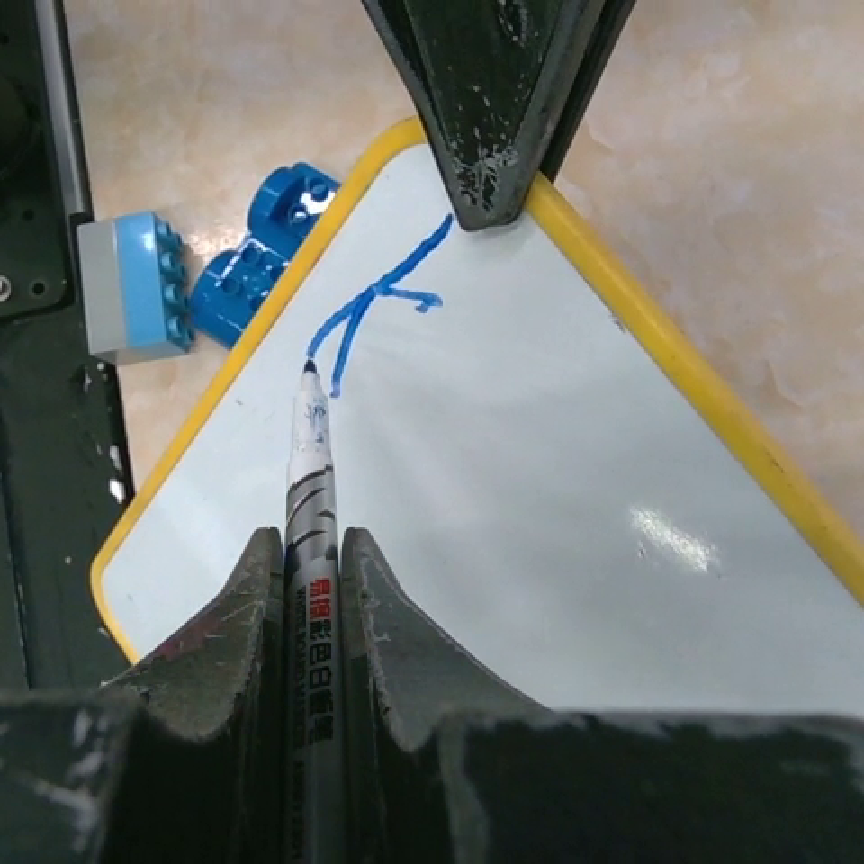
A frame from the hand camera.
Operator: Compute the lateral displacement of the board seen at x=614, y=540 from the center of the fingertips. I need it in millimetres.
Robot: 64 millimetres to the right
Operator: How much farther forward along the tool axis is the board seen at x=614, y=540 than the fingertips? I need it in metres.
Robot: 0.012 metres
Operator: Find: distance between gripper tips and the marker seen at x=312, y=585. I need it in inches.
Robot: 1.6 inches
